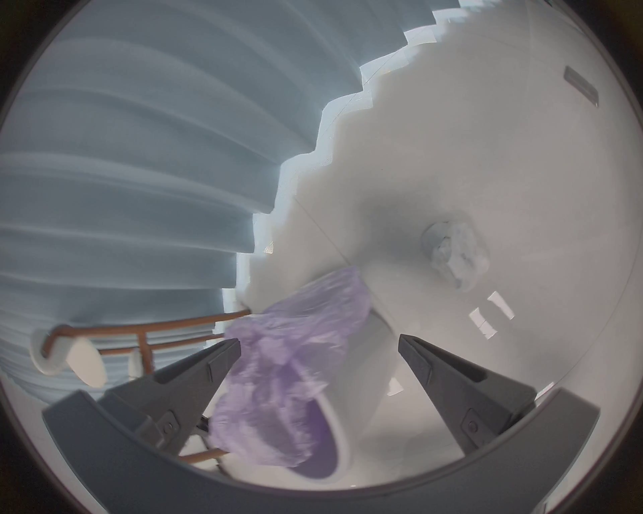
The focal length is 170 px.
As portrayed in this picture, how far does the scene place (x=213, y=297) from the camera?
66.0 centimetres

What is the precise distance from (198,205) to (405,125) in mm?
538

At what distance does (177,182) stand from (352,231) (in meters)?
0.404

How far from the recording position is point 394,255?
0.304 m

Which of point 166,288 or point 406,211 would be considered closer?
point 406,211

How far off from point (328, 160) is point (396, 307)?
38.0cm

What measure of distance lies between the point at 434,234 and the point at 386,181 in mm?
142

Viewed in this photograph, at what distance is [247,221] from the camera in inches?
20.39

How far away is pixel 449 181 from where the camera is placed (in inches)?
9.25

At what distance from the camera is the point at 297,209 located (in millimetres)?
473

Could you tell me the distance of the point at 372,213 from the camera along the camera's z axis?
0.332 meters

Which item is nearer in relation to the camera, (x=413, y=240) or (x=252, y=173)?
(x=413, y=240)

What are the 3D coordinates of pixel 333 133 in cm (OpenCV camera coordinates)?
(3.5, -33.2, 40.1)

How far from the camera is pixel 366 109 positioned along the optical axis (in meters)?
0.336

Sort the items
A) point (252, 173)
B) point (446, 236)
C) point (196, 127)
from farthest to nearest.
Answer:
point (252, 173) > point (196, 127) > point (446, 236)

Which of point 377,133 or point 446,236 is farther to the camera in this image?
point 377,133

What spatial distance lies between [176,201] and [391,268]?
529mm

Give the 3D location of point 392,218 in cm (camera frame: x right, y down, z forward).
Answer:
(13.5, -7.4, 30.5)

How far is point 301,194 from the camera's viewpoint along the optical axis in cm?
46.4

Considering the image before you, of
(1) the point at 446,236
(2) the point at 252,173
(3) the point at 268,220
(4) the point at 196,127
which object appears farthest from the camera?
(3) the point at 268,220

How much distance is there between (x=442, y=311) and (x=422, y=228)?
0.142 meters

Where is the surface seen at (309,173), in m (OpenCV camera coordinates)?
(-0.030, -0.232, 0.450)

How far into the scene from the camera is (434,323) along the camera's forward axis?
24.5 centimetres
